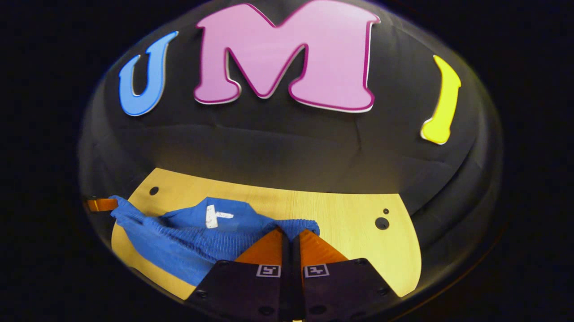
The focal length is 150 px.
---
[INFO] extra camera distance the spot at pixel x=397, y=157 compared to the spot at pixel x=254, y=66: 11.7 centimetres
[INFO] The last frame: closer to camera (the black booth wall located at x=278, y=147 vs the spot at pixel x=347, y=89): the spot at pixel x=347, y=89
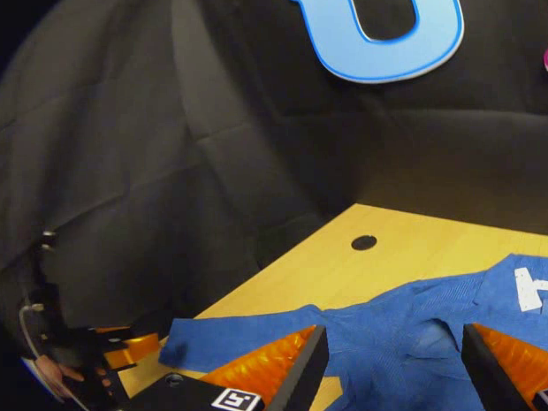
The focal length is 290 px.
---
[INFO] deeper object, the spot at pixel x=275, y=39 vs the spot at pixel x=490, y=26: the spot at pixel x=275, y=39
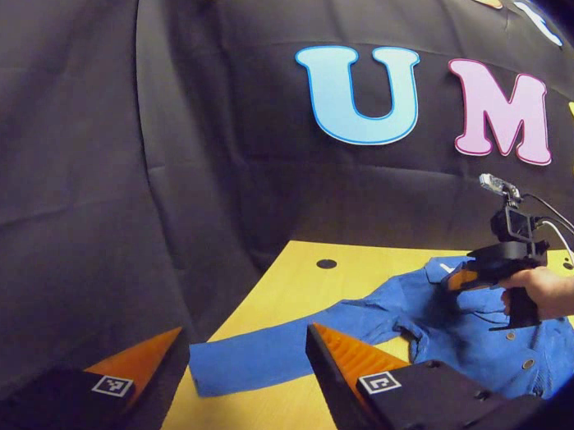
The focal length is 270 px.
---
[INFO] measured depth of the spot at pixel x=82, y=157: 50.1 centimetres
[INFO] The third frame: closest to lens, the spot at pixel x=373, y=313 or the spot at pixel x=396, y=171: the spot at pixel x=373, y=313
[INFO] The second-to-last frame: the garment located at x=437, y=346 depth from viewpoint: 26.1 centimetres
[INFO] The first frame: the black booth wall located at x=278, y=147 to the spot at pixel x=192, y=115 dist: 23.3 centimetres
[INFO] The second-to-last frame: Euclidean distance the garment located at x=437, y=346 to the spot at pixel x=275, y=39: 69.3 centimetres
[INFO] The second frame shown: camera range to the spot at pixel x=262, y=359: 11.1 centimetres
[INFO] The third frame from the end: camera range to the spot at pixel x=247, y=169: 40.2 centimetres
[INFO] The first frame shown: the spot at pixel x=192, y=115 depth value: 27.3 centimetres
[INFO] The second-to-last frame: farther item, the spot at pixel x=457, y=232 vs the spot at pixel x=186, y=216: the spot at pixel x=186, y=216
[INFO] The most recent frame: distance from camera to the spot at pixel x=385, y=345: 36.5 centimetres
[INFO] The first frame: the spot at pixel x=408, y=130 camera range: 23.3 centimetres
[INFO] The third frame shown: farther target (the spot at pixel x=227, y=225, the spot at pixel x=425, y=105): the spot at pixel x=227, y=225
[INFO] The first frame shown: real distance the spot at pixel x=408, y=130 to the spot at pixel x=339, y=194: 30.9 centimetres
